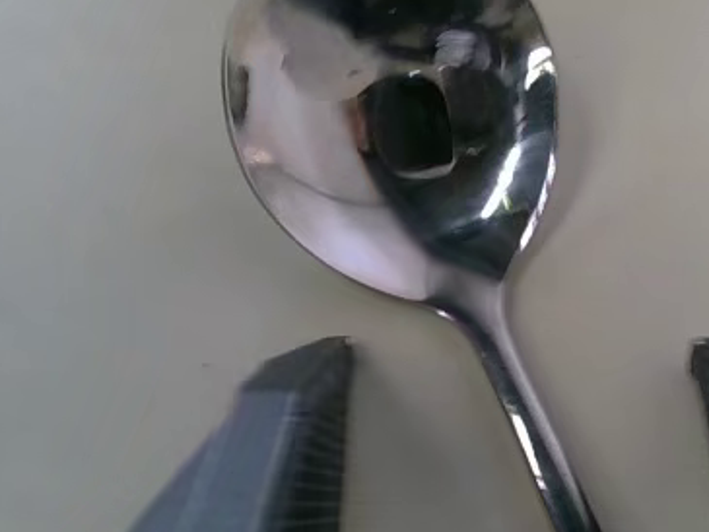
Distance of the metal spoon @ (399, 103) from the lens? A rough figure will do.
11 cm
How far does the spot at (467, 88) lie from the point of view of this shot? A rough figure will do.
11 cm
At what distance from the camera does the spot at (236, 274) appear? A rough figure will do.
11 cm
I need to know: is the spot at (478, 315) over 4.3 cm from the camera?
yes
